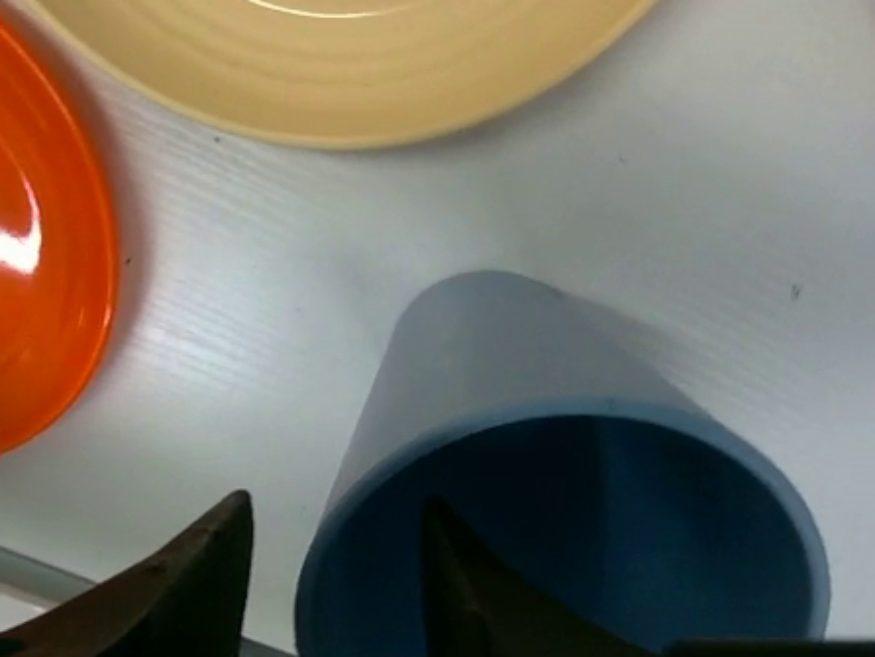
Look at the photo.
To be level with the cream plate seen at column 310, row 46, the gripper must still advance 121 millimeters.
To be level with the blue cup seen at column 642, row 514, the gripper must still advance 19 millimeters.
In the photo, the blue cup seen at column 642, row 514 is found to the right of the gripper.
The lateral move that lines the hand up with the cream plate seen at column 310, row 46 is 9 millimeters to the left.
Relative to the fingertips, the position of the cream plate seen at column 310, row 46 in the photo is higher.
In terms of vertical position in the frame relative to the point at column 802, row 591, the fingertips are further up.
